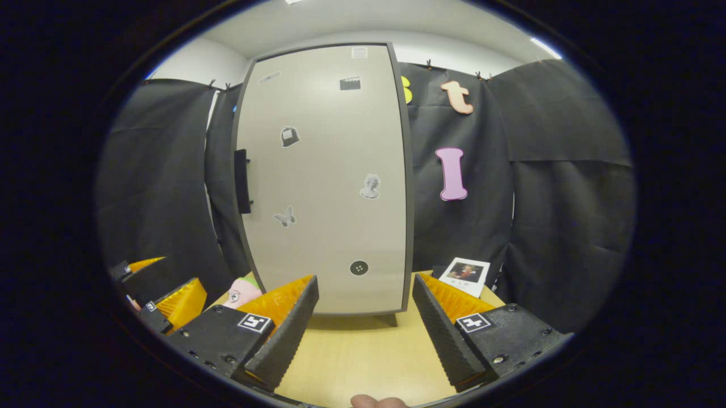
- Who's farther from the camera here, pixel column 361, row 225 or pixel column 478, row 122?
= pixel column 478, row 122
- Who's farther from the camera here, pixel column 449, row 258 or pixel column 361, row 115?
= pixel column 449, row 258
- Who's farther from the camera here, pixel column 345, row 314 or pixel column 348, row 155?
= pixel column 345, row 314
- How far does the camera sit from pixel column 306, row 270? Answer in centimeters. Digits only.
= 31.4
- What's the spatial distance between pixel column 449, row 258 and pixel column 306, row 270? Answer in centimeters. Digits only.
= 81.2
